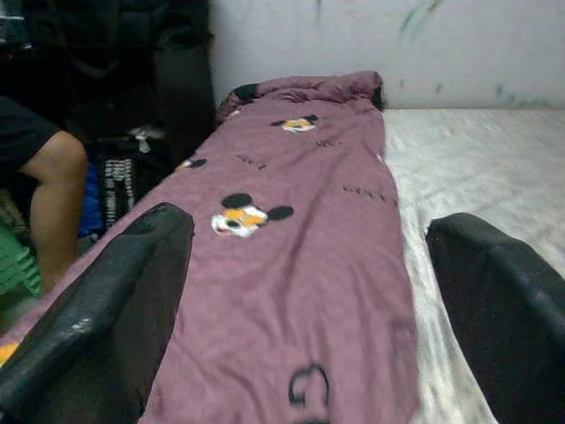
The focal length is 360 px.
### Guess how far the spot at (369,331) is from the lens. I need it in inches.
Around 14.9 inches.

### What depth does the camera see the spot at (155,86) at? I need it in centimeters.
It's 101.4 centimeters away.

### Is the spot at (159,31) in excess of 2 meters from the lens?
No.

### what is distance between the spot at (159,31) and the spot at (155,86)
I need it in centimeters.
Somewhere around 14.8 centimeters.

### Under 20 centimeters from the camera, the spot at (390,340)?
No.

